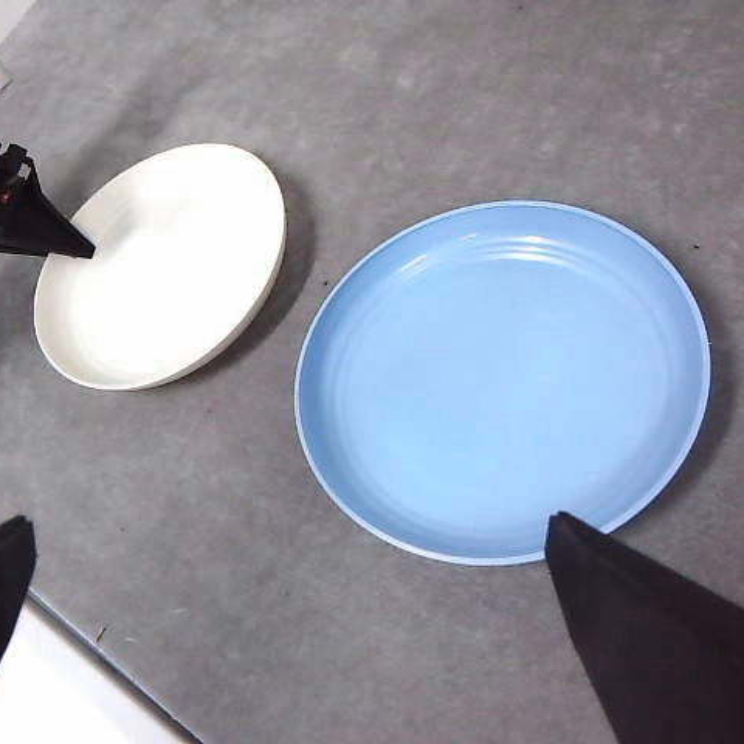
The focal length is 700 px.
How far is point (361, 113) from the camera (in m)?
0.498
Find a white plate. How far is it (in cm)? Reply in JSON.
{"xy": [186, 228], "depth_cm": 50.9}
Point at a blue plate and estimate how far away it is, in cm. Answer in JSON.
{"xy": [502, 371], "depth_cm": 36.3}
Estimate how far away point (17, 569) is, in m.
0.117
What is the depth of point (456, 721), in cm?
30.5
